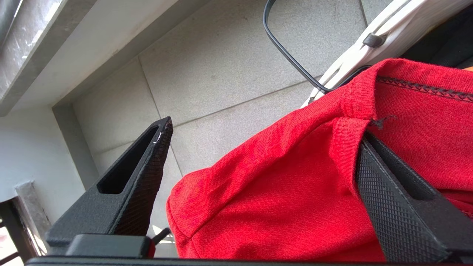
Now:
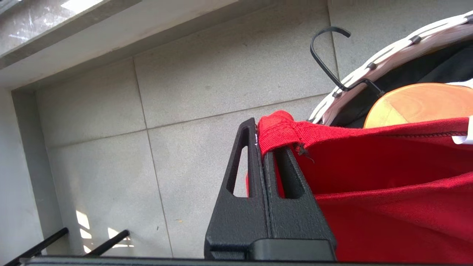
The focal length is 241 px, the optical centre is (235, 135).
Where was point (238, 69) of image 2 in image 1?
[242, 50]
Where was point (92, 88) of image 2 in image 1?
[111, 95]
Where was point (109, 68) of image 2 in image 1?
[120, 72]
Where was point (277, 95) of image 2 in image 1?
[292, 75]
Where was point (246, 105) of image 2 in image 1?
[257, 92]
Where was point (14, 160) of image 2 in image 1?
[66, 169]
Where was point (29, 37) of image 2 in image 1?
[21, 61]
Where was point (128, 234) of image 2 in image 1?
[169, 231]
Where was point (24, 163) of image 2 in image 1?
[75, 171]
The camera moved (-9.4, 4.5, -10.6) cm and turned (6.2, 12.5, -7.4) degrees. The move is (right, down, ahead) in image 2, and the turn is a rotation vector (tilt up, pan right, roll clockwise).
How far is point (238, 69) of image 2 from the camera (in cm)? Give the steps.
Same point in image 1: (242, 50)
Lens distortion: small
Without the rotation = (242, 50) rotated by (-6.2, -12.5, 7.4) degrees = (199, 76)
Shift in x = 199 - 238 = -39 px
Pixels from centre = 199 - 235 = -36 px
Depth = (focal length * move right - pixels from centre * move ahead) / shift = (241 * (-9.4) - (-36) * (-10.6)) / (-39) = (-2265.4 - 381.6) / (-39) = -2647 / (-39) = 67.9 cm
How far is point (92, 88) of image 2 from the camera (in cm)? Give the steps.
Same point in image 1: (111, 95)
Lens distortion: small
Without the rotation = (111, 95) rotated by (-6.2, -12.5, 7.4) degrees = (44, 96)
Shift in x = 44 - 92 = -48 px
Pixels from centre = 44 - 235 = -191 px
Depth = (focal length * move right - pixels from centre * move ahead) / shift = (241 * (-9.4) - (-191) * (-10.6)) / (-48) = (-2265.4 - 2024.6) / (-48) = -4290 / (-48) = 89.4 cm
